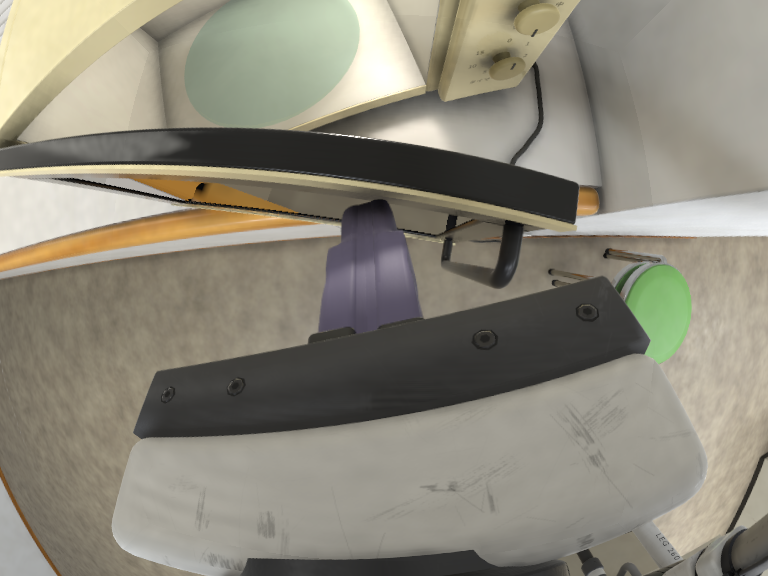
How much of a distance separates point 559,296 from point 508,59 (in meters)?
0.308

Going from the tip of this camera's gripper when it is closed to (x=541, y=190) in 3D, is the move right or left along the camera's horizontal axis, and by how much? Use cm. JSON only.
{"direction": "right", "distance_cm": 6.2}

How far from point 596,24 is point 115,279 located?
193.3cm

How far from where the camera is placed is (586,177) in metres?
0.408

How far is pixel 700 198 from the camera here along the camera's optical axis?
0.228m

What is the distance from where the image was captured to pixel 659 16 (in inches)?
7.94

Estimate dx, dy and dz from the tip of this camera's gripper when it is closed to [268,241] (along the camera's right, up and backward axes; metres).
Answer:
(-0.433, 0.148, -1.116)

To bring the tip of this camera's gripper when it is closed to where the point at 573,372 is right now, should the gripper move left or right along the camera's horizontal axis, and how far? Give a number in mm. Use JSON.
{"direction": "right", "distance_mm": 38}

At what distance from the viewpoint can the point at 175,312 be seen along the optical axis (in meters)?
1.349

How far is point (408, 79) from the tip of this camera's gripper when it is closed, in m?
0.307

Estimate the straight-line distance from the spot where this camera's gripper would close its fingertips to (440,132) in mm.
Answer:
321

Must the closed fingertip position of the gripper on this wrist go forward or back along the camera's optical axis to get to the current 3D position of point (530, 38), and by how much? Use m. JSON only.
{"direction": "forward", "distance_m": 0.101}

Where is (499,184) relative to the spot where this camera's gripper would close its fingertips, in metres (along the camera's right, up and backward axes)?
(0.046, 0.007, 0.037)

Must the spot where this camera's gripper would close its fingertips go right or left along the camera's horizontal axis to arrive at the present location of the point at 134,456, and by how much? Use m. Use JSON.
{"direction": "left", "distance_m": 0.048}

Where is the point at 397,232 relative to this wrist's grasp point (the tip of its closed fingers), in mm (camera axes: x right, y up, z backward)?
(10, -10, 32)

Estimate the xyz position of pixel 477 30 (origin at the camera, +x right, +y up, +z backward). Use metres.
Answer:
(0.078, 0.215, -0.228)

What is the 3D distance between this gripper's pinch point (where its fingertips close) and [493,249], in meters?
1.205

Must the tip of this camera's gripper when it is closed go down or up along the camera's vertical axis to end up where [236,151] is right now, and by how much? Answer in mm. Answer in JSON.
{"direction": "up", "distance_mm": 22}

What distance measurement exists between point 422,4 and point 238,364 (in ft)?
1.087

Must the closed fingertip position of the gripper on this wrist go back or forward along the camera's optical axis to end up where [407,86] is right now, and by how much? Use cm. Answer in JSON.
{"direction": "forward", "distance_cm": 21.4}
